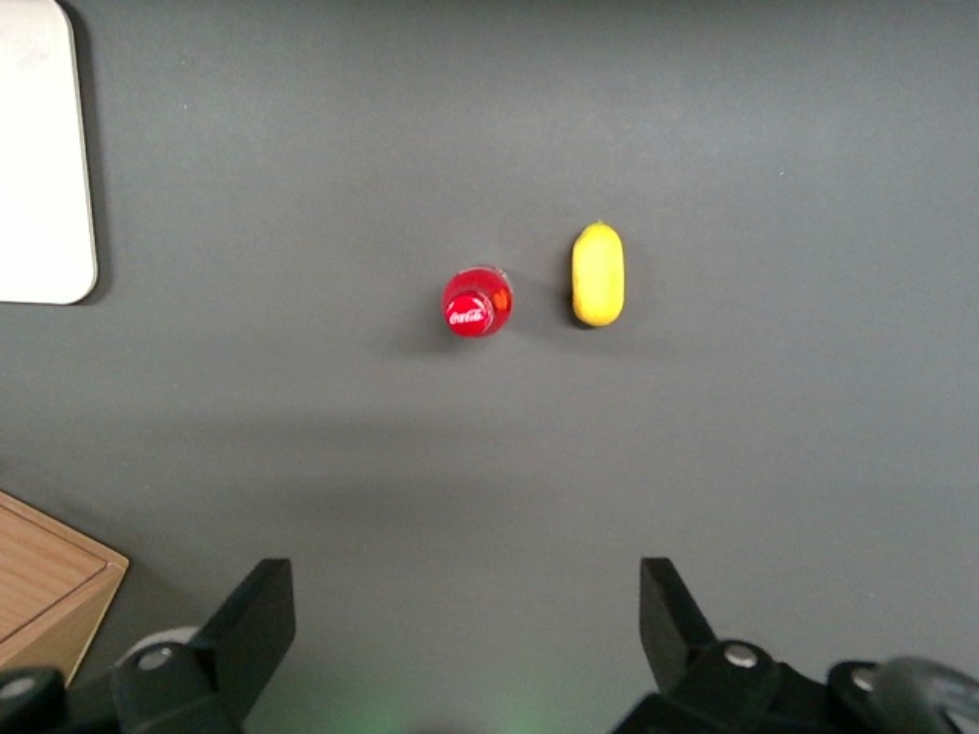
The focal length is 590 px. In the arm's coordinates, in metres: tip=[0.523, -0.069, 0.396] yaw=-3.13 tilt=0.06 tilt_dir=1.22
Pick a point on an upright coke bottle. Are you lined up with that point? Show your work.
Upright coke bottle: pixel (478, 303)
Where the gripper would land: (497, 344)
Error right in the picture: about -0.006 m
Error up in the picture: about 0.053 m
Picture right, in the arm's axes = (cos(yaw), sin(yaw)) = (cos(-3.13), sin(-3.13)) = (-1.000, -0.012)
Picture up, in the arm's axes = (-sin(yaw), cos(yaw)) = (0.012, -1.000)
Move = error right * picture right + error up * picture up = -0.006 * (-1.000, -0.012) + 0.053 * (0.012, -1.000) = (0.007, -0.053) m
New position = tip + move = (0.523, -0.069) + (0.007, -0.053) = (0.530, -0.122) m
Distance to move = sqrt(0.007^2 + (-0.053)^2) = 0.053 m
Lined up (within 0.02 m)? 0.053 >= 0.02, so no
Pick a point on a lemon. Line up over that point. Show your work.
Lemon: pixel (597, 276)
Where the gripper would land: (497, 344)
Error right in the picture: about 0.086 m
Error up in the picture: about 0.063 m
Picture right, in the arm's axes = (cos(yaw), sin(yaw)) = (cos(-3.13), sin(-3.13)) = (-1.000, -0.012)
Picture up, in the arm's axes = (-sin(yaw), cos(yaw)) = (0.012, -1.000)
Move = error right * picture right + error up * picture up = 0.086 * (-1.000, -0.012) + 0.063 * (0.012, -1.000) = (-0.085, -0.064) m
New position = tip + move = (0.523, -0.069) + (-0.085, -0.064) = (0.438, -0.133) m
Distance to move = sqrt((-0.085)^2 + (-0.064)^2) = 0.106 m
Lined up before the move (within 0.02 m)? 0.106 >= 0.02, so no
